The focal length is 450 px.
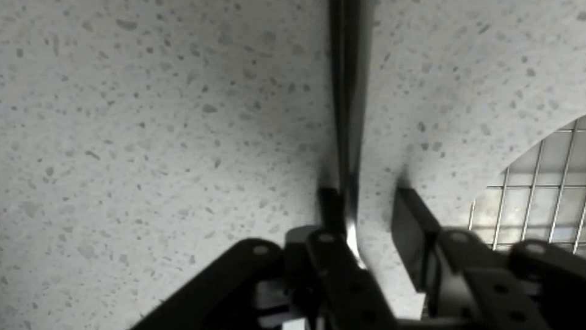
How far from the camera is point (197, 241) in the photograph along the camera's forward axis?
0.17 m

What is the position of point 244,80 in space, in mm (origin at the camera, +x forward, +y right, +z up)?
(153, -17, 29)

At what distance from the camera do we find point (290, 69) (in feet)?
0.50

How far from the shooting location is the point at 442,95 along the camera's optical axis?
0.520 feet

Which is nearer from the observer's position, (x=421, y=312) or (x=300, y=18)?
(x=300, y=18)

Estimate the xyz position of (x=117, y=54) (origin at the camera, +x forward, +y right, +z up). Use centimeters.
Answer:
(14.8, -5.8, 3.7)

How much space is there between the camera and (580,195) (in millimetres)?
425

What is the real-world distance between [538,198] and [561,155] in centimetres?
4.4

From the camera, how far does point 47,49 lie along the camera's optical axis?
0.15 m

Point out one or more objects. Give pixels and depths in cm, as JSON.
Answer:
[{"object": "sink worktop", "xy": [135, 100], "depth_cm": 15.3}]

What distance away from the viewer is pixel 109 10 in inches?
5.66

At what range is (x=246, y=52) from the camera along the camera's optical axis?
0.15 m

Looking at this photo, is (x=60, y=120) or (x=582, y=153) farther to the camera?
(x=582, y=153)

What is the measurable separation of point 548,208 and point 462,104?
12.98 inches

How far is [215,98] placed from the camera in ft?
0.51

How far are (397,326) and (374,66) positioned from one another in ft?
0.31

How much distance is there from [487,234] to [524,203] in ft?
0.14

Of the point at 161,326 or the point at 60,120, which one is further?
the point at 60,120
